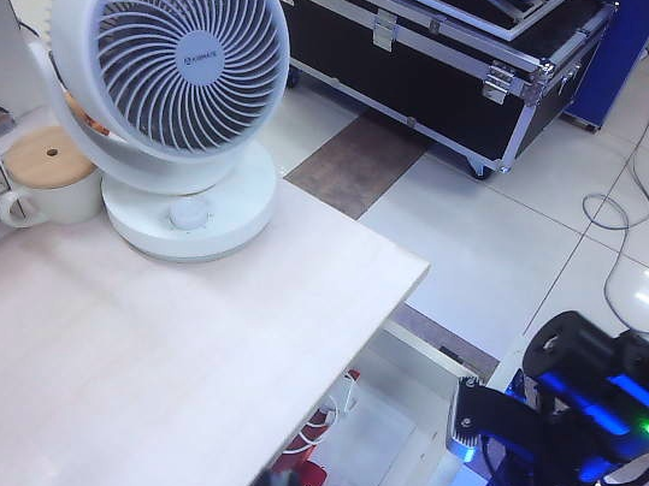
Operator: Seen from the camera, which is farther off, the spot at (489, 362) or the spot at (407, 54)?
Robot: spot at (407, 54)
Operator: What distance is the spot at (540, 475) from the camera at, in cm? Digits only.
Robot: 44
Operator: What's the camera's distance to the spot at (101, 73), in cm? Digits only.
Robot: 45
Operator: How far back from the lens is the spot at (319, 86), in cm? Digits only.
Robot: 224
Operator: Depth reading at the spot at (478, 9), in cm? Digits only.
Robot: 168
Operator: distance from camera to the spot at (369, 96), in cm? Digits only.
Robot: 199
